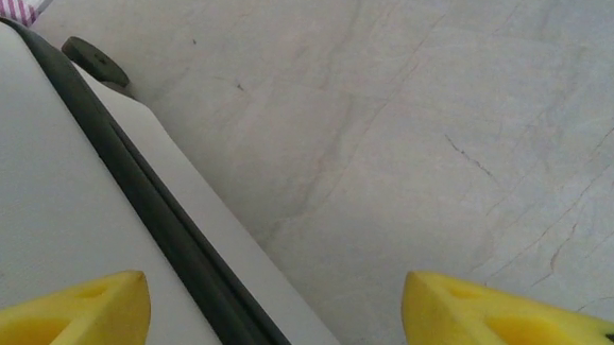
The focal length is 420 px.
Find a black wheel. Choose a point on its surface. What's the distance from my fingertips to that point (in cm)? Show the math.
Where the fingertips would meet: at (275, 293), depth ≈ 9.3 cm
Black wheel: at (96, 61), depth ≈ 34.3 cm
Forward = object depth - fingertip depth = 34.3 - 9.3 = 25.0 cm
Right of the fingertips ≈ -14.6 cm
Down from the fingertips ≈ -9.7 cm
Distance = √(forward² + right² + down²) = √(25.0² + (-14.6)² + (-9.7)²) = 30.5 cm
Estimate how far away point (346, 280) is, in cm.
25.9
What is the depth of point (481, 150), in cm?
25.0
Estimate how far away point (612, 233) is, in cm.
21.8
